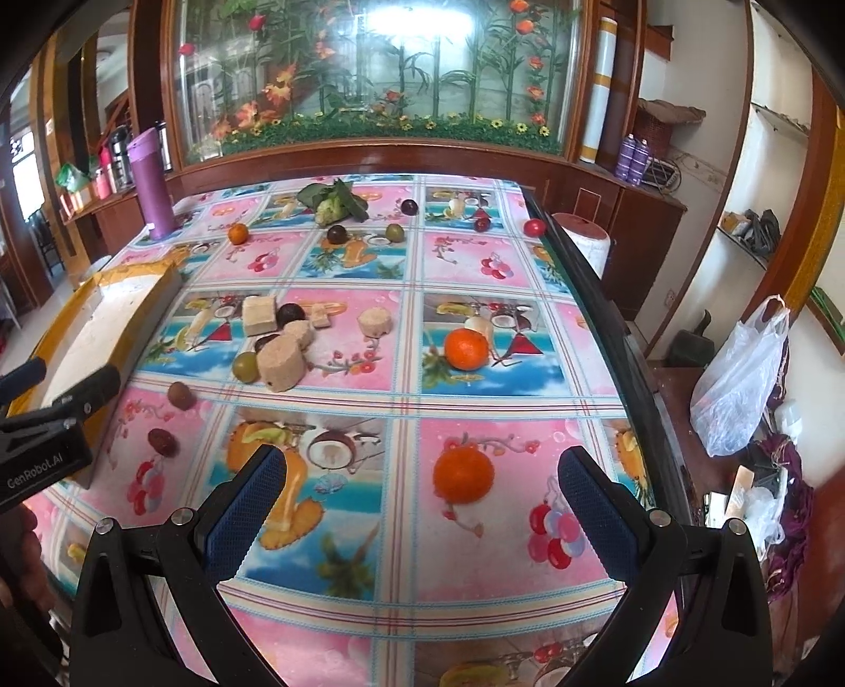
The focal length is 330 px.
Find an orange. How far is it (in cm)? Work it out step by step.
Pixel: (465, 473)
Edge pixels: (433, 479), (494, 470)
Span in pixels = sqrt((494 - 433)**2 + (479 - 470)**2) = 62 px
Actual span ~ 3.5 cm
Depth = focal length * actual span / span in pixels = 330 * 3.5 / 62 = 18.6 cm
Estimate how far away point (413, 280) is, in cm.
34.1
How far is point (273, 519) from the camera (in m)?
0.165
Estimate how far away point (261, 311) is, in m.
0.260
